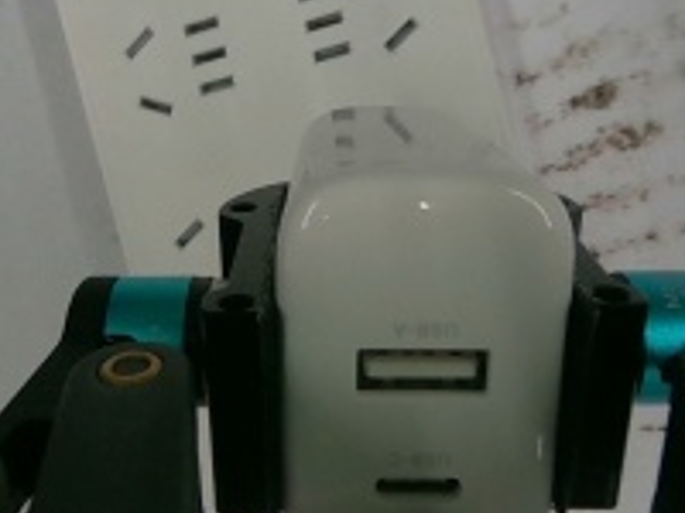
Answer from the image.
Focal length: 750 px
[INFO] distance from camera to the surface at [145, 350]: 7.5 centimetres
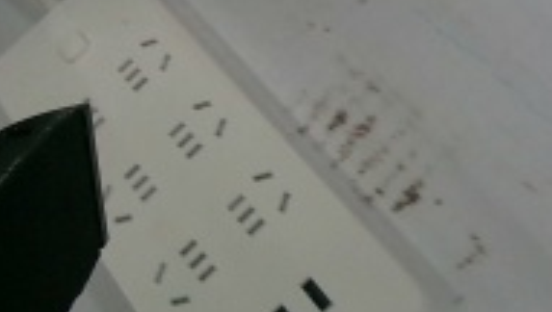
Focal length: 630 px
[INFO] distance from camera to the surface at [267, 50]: 29.2 centimetres
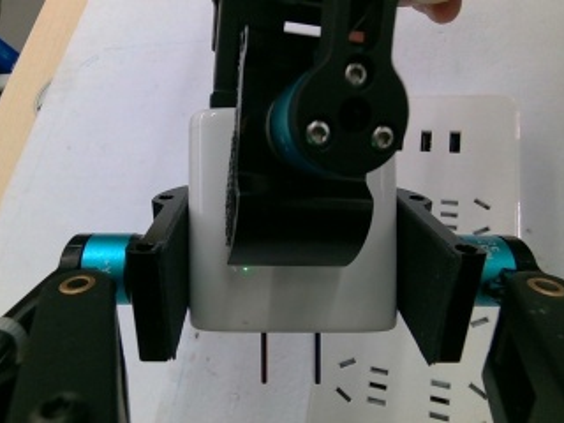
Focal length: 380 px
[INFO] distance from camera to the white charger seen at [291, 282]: 8.6 centimetres
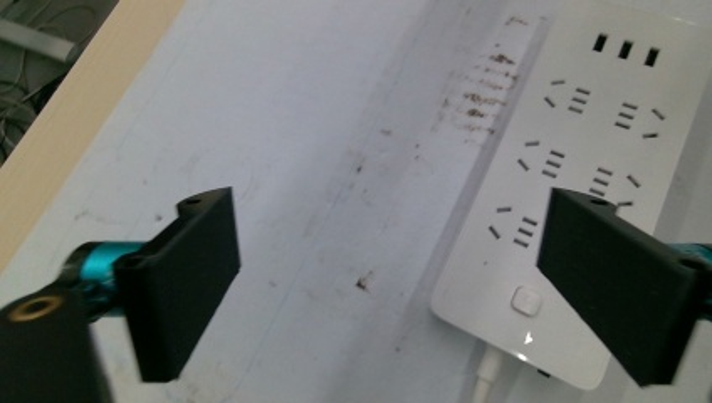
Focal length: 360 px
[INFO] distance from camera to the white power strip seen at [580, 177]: 19.5 centimetres
